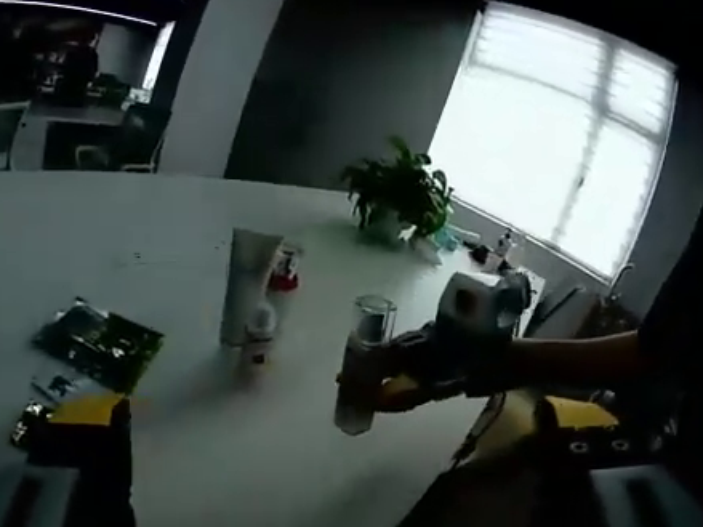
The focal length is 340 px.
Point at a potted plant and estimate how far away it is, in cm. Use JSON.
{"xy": [396, 191], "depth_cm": 113.6}
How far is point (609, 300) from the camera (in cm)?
170.7
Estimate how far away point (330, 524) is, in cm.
24.6
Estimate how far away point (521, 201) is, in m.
2.238
